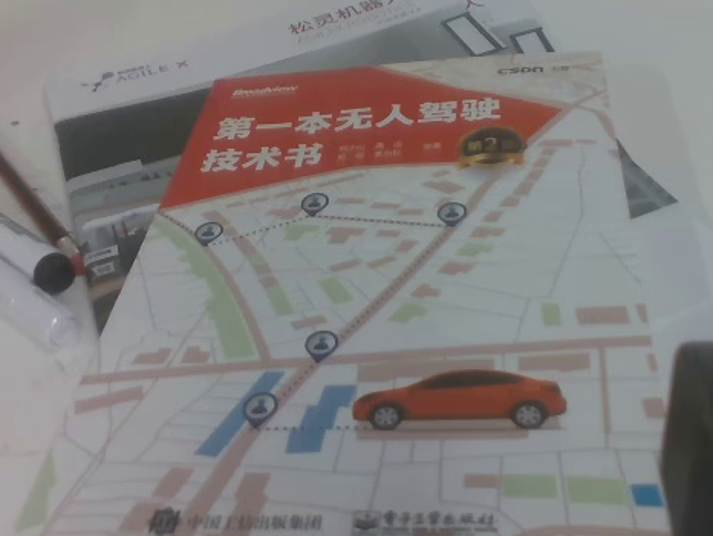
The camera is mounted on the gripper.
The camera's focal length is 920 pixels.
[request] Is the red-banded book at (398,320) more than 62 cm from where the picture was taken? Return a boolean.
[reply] False
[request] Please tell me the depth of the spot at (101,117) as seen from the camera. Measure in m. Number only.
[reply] 0.469
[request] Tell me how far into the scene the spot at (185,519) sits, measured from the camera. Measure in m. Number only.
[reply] 0.259
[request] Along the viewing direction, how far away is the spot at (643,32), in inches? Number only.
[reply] 17.7
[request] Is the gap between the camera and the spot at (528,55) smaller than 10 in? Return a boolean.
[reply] False
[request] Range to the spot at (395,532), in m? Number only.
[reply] 0.246
